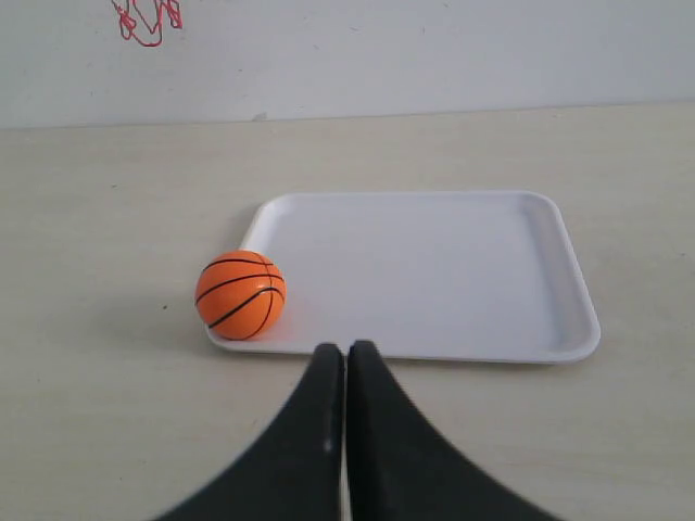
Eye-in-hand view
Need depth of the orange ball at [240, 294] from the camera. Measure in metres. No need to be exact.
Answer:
0.34 metres.
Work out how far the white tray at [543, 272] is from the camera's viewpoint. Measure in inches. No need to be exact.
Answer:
15 inches.
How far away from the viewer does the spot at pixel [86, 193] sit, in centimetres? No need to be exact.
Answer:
57 centimetres.
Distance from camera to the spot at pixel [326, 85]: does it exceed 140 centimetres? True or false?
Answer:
False.
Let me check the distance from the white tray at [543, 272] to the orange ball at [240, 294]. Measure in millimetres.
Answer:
218 millimetres.
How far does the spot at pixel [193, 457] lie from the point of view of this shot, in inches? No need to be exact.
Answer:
12 inches.
